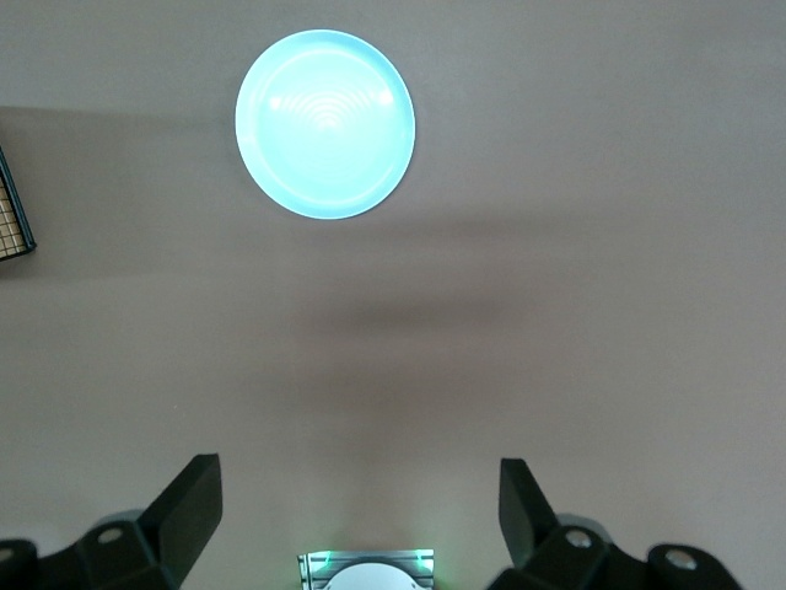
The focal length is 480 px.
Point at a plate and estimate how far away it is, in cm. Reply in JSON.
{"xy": [323, 113], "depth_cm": 50.1}
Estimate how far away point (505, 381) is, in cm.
60.1
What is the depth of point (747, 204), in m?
0.53
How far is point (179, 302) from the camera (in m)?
0.57
